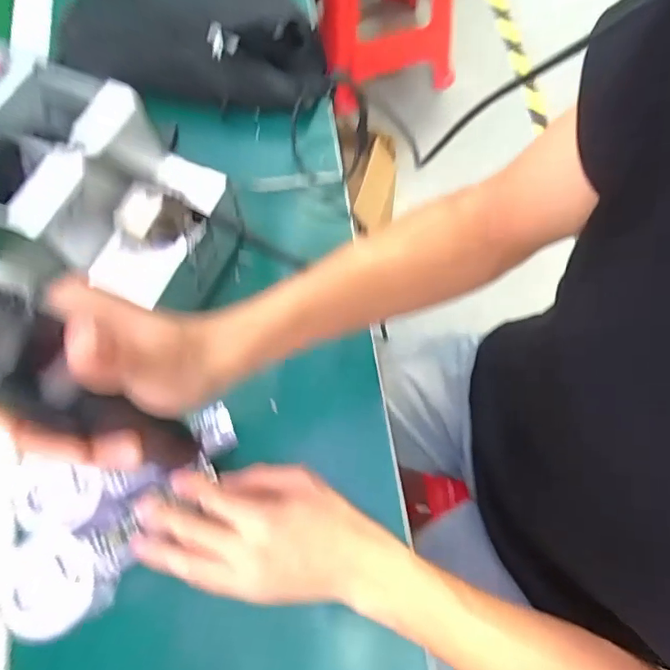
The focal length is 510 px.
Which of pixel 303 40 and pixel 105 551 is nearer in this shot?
pixel 105 551

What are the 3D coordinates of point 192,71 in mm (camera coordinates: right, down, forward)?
(-145, -270, 535)

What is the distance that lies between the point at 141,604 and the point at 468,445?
0.360m

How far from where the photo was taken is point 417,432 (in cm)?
58.0

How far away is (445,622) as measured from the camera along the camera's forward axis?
0.335m

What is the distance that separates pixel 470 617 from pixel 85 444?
0.874ft

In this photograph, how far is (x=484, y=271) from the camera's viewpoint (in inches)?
14.43

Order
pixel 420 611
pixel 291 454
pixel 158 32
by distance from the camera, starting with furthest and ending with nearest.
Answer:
1. pixel 158 32
2. pixel 291 454
3. pixel 420 611

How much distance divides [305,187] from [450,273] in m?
0.224

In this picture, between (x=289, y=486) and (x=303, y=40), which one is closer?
(x=289, y=486)

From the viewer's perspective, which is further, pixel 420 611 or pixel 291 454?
pixel 291 454

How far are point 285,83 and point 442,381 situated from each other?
0.367m

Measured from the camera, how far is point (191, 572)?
346 millimetres

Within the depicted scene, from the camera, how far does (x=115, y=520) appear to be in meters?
0.375

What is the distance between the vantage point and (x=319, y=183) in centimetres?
52.0

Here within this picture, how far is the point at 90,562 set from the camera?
35.6 cm

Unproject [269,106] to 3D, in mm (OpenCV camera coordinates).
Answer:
(-67, -242, 547)

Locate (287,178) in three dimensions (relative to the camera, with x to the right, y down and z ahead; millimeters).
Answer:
(-47, -158, 519)

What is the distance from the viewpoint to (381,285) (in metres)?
0.341

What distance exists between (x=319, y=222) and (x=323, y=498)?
0.274 metres

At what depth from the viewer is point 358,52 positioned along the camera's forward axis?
57.95 inches

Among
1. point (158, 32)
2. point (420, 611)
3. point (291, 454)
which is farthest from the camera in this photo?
point (158, 32)

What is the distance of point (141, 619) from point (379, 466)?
26.0 cm
